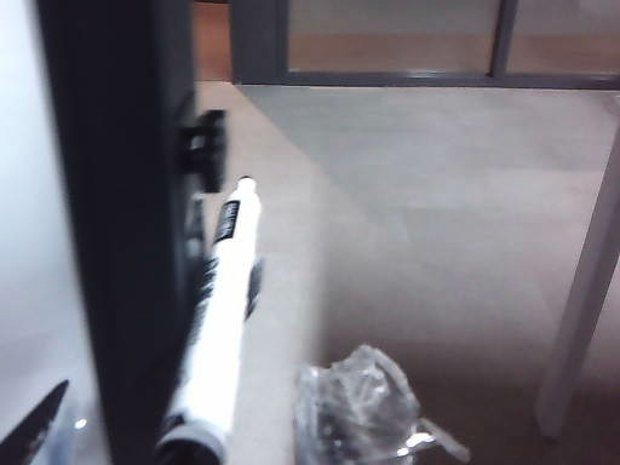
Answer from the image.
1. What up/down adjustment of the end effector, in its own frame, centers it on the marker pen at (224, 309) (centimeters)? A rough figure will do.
down 4cm
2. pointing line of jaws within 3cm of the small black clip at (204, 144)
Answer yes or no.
yes
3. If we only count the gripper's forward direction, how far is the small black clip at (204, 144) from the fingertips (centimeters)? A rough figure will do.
about 7cm
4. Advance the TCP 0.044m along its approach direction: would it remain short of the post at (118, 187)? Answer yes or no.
yes
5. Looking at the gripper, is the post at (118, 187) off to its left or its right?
left
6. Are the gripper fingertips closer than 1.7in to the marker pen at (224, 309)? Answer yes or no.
no
